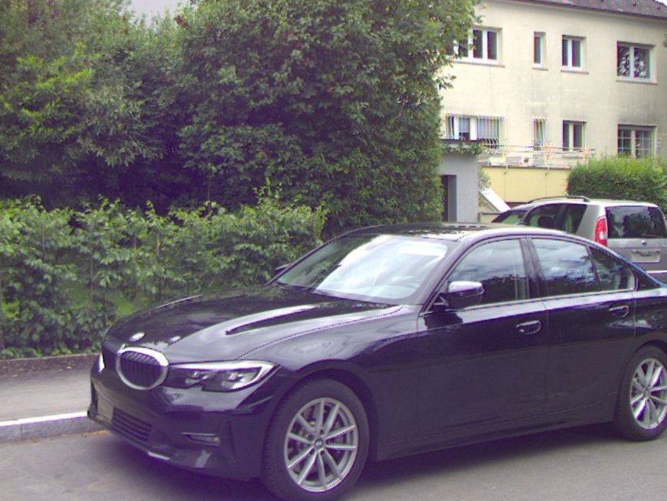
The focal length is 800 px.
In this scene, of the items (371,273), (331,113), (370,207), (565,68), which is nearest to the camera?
(371,273)

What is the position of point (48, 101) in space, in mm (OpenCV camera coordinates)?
(-3951, -1982, 10563)

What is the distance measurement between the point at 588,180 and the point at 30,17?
10.2 metres

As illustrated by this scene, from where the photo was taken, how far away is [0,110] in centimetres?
1044

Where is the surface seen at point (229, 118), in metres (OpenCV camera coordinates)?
(-1.77, -2.16, 13.44)

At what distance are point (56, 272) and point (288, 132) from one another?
5603mm

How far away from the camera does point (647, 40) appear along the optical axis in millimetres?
32348

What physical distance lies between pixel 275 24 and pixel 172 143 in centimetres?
268

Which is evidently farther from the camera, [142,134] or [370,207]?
[370,207]

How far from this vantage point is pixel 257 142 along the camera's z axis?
1175 centimetres

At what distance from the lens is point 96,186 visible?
13.5 m

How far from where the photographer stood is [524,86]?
29021 mm

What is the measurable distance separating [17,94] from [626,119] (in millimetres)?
26333

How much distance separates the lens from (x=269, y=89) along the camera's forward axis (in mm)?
11670

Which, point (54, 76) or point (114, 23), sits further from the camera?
point (114, 23)

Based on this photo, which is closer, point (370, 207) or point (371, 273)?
point (371, 273)

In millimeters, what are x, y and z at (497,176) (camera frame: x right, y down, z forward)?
(4861, -2203, 25576)

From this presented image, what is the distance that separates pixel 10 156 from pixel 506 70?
69.5ft

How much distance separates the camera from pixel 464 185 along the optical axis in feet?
57.3

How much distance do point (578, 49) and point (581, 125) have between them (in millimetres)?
2658

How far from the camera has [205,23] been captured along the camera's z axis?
11467 millimetres

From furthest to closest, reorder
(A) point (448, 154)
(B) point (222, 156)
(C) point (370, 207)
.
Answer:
(A) point (448, 154) → (C) point (370, 207) → (B) point (222, 156)

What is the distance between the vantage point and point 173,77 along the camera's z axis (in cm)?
1166
